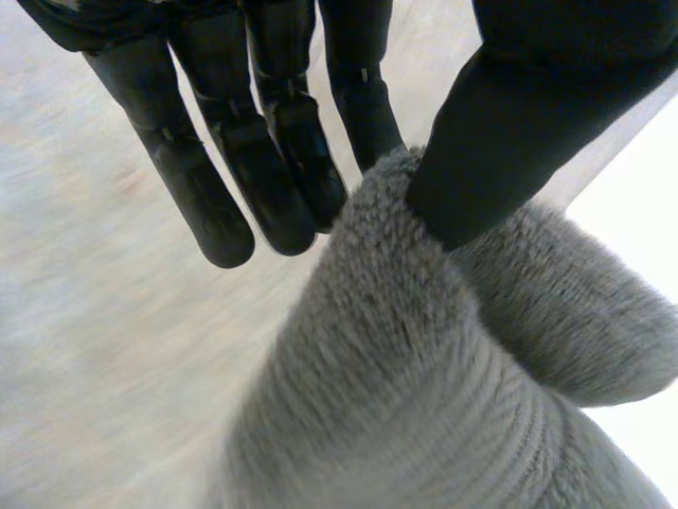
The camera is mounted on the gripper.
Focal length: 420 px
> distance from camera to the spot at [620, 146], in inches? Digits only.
27.8
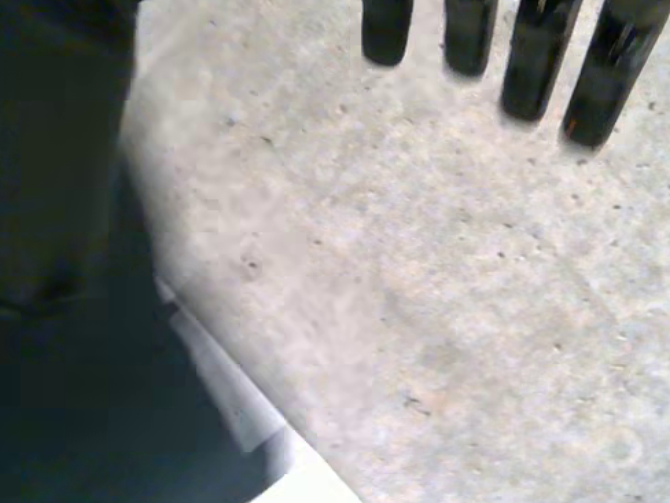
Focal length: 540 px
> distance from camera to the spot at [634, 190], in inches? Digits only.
18.2
